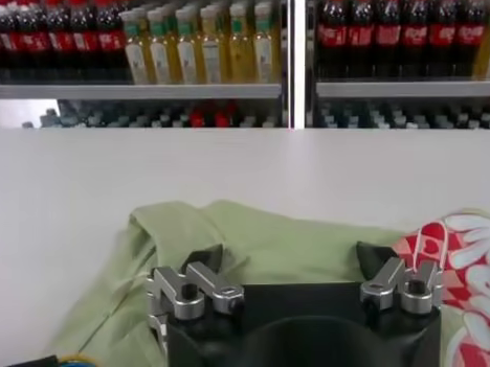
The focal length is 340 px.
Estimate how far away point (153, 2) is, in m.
1.101
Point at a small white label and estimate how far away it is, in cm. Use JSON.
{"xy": [185, 46], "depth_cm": 94.7}
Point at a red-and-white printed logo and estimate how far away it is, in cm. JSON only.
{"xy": [387, 38], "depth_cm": 91.1}
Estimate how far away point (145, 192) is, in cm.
32.8
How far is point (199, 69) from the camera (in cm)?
97.8
